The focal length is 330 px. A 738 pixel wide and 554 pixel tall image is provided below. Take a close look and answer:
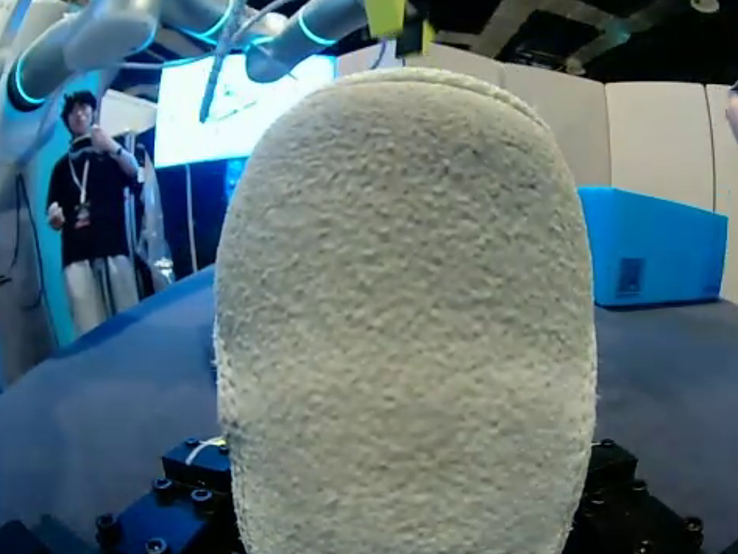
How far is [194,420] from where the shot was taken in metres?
0.162

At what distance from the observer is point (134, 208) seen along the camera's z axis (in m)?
2.086

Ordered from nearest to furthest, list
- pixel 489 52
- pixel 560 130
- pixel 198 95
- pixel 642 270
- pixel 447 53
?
pixel 642 270 → pixel 198 95 → pixel 447 53 → pixel 560 130 → pixel 489 52

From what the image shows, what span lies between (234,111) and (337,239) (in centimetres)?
193.7

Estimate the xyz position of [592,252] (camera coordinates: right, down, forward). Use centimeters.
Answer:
(28.0, -3.8, 34.7)

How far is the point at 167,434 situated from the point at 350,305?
16.8cm

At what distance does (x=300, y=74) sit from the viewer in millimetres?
1650

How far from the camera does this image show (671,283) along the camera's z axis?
0.302 metres

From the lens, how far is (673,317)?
0.265 m

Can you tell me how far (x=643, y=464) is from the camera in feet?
0.313

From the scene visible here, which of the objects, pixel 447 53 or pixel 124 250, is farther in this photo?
pixel 124 250

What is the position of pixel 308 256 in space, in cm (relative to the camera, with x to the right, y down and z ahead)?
(-1.0, -0.4, 5.6)

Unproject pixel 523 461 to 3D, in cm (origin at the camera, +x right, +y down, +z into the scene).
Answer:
(2.7, 3.2, 4.6)

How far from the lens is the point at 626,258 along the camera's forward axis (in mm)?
296

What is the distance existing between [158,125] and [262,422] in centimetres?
197.2

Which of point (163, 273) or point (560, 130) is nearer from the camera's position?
point (560, 130)

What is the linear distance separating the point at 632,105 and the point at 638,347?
2.348 m

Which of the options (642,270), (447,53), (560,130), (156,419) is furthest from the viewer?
(560,130)

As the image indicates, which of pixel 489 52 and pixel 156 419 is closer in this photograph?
pixel 156 419

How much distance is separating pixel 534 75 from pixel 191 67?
212.6cm

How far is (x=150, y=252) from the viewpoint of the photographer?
7.049 ft

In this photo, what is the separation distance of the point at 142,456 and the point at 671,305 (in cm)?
56.7

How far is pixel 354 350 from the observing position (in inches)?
2.04
